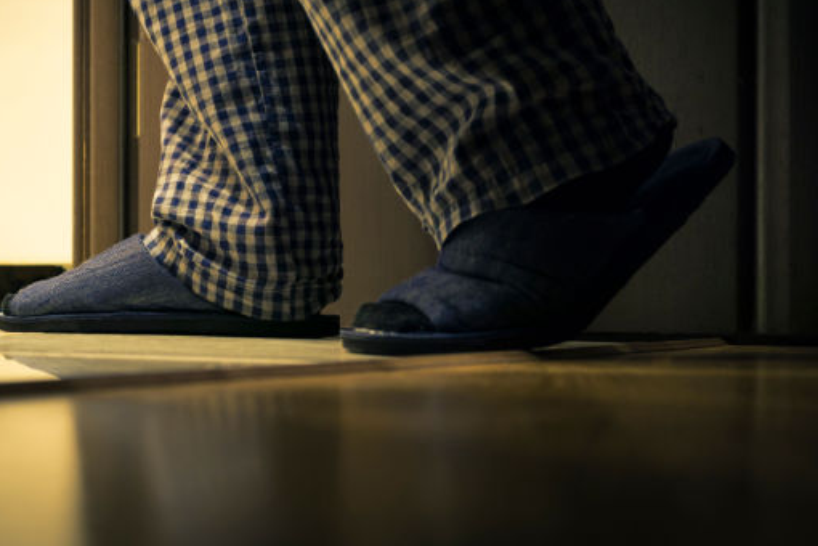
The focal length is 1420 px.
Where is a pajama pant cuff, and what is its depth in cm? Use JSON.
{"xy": [242, 286], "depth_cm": 115.0}
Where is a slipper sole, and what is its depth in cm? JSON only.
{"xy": [661, 225], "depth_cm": 94.1}
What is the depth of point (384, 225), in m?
1.401
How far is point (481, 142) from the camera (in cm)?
92.0
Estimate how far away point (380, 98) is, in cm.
96.2
